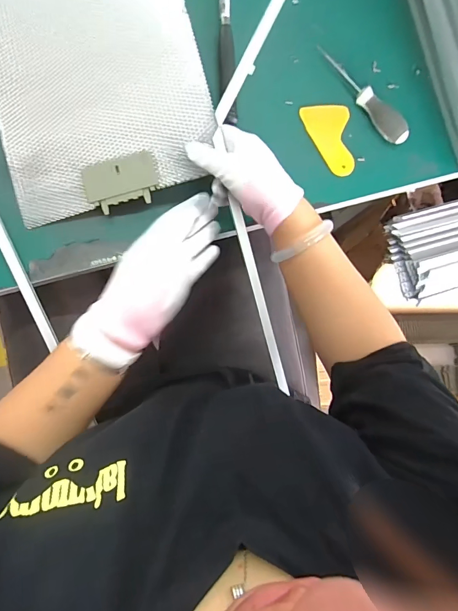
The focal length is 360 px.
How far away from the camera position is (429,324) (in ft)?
3.98

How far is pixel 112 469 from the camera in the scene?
0.26 m

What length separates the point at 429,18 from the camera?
55.2 cm

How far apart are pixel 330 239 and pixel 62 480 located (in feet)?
1.14

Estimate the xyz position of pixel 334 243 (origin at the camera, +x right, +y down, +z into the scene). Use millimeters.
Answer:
(116, -68, 417)

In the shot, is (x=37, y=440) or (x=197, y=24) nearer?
(x=37, y=440)

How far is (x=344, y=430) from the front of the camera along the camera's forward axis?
0.32 metres

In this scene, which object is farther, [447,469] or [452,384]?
[452,384]

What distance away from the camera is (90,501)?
236mm

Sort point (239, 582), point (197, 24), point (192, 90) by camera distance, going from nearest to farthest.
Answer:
point (239, 582) → point (192, 90) → point (197, 24)

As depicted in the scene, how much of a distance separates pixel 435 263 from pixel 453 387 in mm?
376

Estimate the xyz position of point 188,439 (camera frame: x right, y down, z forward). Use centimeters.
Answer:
(-3.2, 10.6, 28.3)

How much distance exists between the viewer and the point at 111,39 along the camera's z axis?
449mm

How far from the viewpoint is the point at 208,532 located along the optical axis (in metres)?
0.23

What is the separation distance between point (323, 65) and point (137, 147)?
29.4cm

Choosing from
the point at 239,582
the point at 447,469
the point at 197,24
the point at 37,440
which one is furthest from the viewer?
the point at 197,24

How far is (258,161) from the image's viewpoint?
1.338 feet

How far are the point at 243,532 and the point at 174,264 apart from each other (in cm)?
25.0

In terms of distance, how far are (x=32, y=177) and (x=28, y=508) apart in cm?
36.3

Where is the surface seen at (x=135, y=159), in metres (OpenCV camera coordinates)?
(-0.109, -0.170, 0.427)

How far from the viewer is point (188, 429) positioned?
0.968 ft

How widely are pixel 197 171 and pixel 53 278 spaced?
214 mm
